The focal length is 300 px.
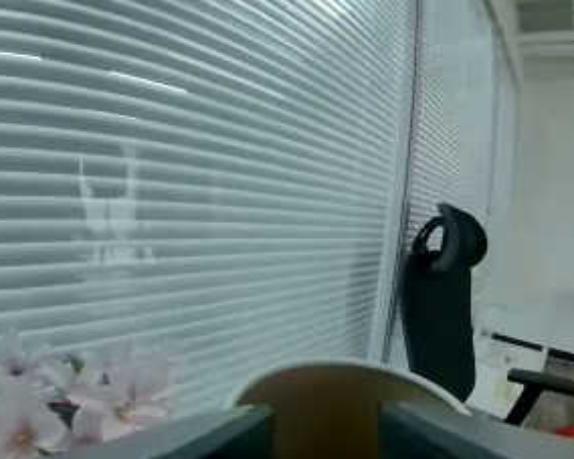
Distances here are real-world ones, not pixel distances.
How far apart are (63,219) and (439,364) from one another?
0.78m

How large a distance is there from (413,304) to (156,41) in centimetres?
62.7

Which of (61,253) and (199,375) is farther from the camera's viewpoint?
(199,375)

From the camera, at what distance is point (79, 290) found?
0.981 feet

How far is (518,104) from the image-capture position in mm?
2273

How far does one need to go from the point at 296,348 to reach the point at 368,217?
33.1 centimetres

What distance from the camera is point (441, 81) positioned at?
0.88m

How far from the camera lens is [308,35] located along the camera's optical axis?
485 mm

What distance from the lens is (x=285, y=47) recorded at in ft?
1.50

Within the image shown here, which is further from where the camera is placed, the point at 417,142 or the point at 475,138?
the point at 475,138

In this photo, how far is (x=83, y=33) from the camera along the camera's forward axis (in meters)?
0.27

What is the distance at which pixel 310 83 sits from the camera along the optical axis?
1.652 feet

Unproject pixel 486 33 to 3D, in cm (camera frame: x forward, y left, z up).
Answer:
(132.8, -104.0, 111.7)

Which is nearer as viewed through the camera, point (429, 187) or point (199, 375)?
point (199, 375)

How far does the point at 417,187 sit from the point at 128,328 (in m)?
0.75

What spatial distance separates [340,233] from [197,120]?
0.35 metres

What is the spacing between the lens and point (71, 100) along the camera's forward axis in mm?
279

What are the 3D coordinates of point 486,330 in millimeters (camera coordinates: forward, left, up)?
(1233, -964, -481)

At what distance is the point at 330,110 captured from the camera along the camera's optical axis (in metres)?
0.55

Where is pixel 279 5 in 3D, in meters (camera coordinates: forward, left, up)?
(0.438, 0.020, 0.357)

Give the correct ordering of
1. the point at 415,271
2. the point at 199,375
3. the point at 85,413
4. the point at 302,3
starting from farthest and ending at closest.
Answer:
the point at 415,271 > the point at 302,3 > the point at 199,375 > the point at 85,413

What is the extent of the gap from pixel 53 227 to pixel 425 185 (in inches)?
33.47

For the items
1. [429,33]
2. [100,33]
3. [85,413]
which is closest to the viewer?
[85,413]
